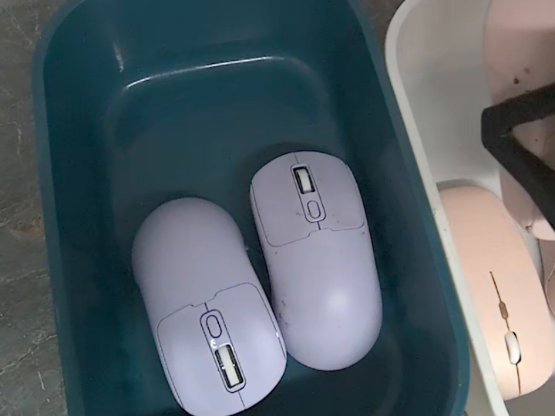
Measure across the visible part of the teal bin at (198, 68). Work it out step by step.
Physical size: about 16.6 cm
Opposite edges: (51, 281), (430, 212)
Apparent size = sqrt((430 - 51)^2 + (281 - 212)^2) = 385 px
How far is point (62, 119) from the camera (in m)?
0.254
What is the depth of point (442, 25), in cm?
29.5
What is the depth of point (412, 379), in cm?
26.2
